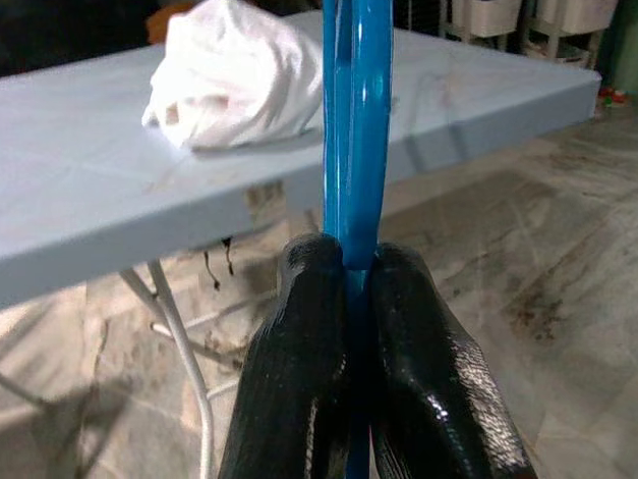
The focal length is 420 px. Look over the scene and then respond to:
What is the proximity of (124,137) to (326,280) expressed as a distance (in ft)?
1.302

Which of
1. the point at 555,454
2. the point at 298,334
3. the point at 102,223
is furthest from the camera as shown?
the point at 555,454

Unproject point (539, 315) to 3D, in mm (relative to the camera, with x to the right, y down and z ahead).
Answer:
(577, 198, 1075)

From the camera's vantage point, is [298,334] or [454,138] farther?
[454,138]

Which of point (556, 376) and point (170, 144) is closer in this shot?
point (170, 144)

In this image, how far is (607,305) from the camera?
42.34 inches

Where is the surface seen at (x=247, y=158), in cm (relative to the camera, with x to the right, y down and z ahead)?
(-5.4, -6.2, 31.7)

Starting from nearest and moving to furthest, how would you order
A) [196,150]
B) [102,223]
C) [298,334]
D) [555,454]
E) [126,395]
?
[298,334] → [102,223] → [196,150] → [555,454] → [126,395]

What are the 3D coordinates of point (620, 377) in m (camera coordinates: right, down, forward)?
(0.669, 0.306, 0.913)

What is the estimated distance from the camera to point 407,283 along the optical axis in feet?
0.235

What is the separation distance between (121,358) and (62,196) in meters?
0.970

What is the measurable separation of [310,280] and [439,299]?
0.073 feet

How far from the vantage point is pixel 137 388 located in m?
1.062

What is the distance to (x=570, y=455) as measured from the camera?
0.808 metres

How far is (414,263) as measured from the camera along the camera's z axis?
0.078 m

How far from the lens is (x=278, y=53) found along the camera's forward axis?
1.066 feet

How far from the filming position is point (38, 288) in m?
0.284

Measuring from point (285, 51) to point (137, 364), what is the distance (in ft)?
3.415

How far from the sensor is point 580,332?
1017 mm

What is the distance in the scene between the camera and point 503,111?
0.360 m

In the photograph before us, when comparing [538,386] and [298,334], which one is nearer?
[298,334]

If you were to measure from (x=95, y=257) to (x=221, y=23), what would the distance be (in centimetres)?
21.8

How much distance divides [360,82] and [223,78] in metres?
0.296
